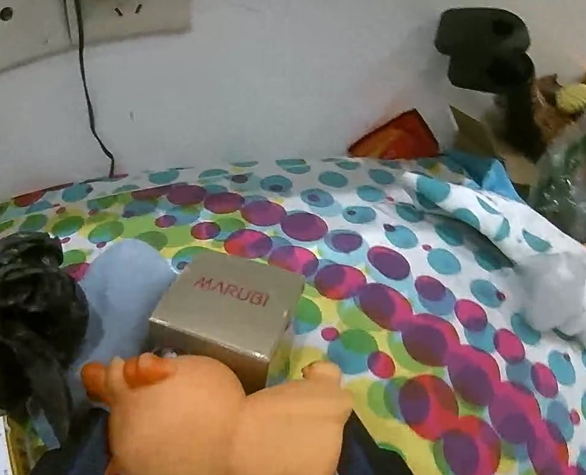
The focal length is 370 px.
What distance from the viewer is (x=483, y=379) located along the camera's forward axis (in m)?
0.159

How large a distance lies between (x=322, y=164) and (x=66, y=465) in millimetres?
285

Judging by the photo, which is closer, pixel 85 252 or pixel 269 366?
pixel 269 366

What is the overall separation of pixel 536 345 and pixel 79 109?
344mm

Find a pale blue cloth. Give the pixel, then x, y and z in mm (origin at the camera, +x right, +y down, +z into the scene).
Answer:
[129,287], at (-62, 18, 130)

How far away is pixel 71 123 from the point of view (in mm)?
242

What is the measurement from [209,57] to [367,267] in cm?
18.5

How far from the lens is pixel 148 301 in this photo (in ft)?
0.430

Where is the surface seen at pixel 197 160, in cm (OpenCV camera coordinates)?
(-7.7, -6.6, 29.9)

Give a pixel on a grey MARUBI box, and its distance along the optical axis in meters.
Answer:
[226, 311], 0.122 meters

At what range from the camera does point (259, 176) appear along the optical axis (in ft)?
0.946

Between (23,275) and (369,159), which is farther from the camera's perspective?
(369,159)

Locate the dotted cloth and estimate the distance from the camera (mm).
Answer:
[438,377], 158 mm

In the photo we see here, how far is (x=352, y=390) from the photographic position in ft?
0.486

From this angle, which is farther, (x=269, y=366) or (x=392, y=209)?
(x=392, y=209)

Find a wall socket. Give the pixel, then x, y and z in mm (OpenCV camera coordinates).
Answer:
(103, 17), at (-117, -161, 202)

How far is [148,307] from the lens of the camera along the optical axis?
13.0cm

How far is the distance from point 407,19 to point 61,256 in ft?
1.022

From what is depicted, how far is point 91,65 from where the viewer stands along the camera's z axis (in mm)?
222

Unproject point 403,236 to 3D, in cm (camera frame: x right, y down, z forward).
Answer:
(7.4, -0.3, 24.3)

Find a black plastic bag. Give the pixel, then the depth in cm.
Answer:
(26,317), 9.2 cm

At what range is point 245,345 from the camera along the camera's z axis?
0.111 metres

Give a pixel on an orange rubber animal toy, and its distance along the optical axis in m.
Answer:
(226, 426), 0.090 m
